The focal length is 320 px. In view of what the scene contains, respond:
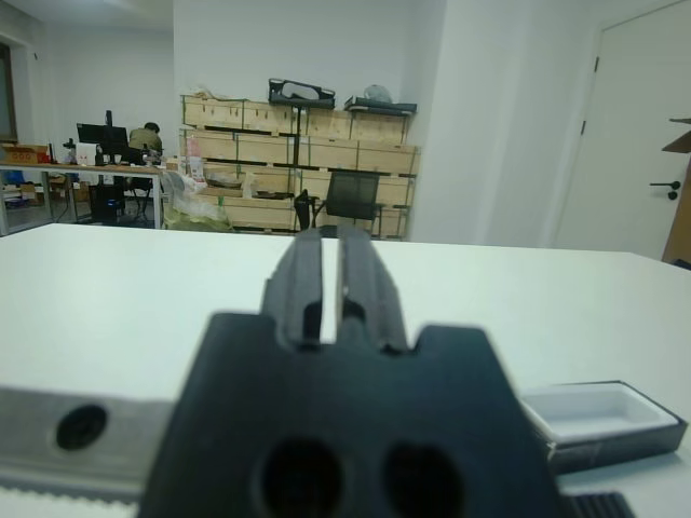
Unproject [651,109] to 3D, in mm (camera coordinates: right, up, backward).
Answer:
(2185, 1017, -2056)

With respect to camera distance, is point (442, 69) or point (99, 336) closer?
point (99, 336)

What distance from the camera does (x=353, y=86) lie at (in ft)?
9.629

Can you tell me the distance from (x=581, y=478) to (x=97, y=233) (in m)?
0.716

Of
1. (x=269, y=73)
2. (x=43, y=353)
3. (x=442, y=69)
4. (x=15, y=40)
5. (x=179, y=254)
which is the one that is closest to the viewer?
(x=43, y=353)

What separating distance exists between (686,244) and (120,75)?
5.062 metres

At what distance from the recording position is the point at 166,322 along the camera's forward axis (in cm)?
29.4

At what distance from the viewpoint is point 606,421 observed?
20.5 centimetres

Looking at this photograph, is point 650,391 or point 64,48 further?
point 64,48

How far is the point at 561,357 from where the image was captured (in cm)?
29.0

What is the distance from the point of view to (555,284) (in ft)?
1.680

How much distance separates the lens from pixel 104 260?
0.446m

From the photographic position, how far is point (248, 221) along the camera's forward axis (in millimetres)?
2430

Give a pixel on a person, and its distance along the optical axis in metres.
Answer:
[144,139], 3.119 metres

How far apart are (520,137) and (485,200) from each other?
0.554m

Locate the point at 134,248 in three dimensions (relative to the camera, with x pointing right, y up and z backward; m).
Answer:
(-0.307, 0.019, -0.510)

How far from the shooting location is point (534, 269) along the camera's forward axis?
59.3cm

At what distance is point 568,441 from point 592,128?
3246 millimetres
